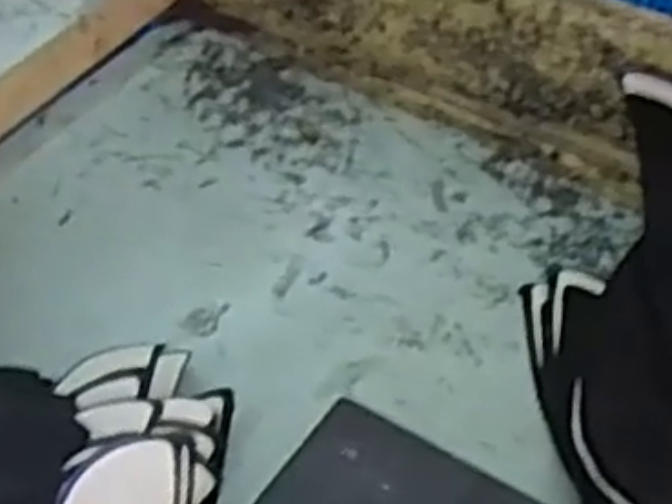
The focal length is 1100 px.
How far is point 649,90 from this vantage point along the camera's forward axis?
0.558 m

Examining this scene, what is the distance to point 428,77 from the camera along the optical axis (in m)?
0.693

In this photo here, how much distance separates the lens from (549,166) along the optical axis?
2.121 ft

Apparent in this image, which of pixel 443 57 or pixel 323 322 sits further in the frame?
pixel 443 57

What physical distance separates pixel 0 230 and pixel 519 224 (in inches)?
11.85

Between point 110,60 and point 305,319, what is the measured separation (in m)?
0.270

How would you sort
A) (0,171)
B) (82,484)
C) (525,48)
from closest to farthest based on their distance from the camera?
(82,484) → (525,48) → (0,171)

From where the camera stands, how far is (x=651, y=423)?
0.480m

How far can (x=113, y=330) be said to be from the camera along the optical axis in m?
0.594

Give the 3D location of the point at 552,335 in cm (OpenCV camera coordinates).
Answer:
(11.0, 4.2, 55.2)

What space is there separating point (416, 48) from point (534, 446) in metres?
0.276

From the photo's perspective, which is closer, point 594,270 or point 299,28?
point 594,270

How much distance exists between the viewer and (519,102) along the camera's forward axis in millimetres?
646

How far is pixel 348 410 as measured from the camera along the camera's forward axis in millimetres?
511

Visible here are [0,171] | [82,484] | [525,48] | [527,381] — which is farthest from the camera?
[0,171]

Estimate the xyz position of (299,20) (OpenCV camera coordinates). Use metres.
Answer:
(-0.024, -0.154, 0.733)

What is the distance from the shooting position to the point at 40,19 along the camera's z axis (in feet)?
2.358

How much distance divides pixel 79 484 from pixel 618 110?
339 millimetres

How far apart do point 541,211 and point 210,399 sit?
21.6cm

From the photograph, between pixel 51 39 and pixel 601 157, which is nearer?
pixel 601 157

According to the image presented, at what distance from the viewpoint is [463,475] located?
483mm

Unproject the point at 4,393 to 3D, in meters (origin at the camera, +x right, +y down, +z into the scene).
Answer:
(-0.158, 0.068, 0.544)

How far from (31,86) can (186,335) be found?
0.714 feet
